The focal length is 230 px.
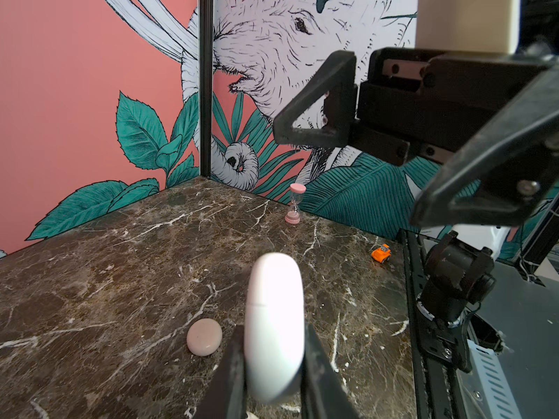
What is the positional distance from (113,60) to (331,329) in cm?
72.2

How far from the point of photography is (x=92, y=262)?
0.45 m

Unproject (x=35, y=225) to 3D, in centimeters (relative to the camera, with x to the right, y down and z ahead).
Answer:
(-52.2, 3.1, 48.8)

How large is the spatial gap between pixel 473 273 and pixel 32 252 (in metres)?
0.78

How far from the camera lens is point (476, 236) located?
378 mm

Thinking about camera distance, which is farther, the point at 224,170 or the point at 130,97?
the point at 224,170

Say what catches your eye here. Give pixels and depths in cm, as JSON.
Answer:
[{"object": "charging case", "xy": [274, 326], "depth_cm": 7.5}]

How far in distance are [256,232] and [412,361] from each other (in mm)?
390

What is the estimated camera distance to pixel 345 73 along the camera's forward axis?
0.541 ft

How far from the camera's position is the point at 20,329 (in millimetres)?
324

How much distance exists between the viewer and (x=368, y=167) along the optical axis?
0.71 m

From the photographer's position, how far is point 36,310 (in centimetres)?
35.0

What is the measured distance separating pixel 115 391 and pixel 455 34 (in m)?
0.45

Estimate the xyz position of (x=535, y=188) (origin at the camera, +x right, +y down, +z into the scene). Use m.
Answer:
(0.113, -0.009, 0.107)

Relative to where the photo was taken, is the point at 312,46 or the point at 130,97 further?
the point at 312,46

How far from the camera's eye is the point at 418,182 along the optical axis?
670mm

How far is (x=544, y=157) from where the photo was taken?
0.10 metres
